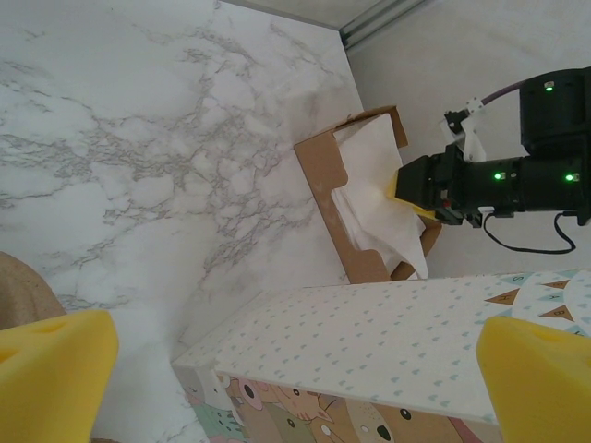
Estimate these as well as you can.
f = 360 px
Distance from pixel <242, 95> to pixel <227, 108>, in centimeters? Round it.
Approx. 3 cm
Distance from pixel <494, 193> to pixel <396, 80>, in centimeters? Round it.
Approx. 33 cm
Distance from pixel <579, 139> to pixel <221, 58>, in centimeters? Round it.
Approx. 35 cm
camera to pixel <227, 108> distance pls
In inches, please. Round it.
Approx. 14 in
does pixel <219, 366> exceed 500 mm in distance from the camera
No
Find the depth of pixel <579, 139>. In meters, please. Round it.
Approx. 0.31 m
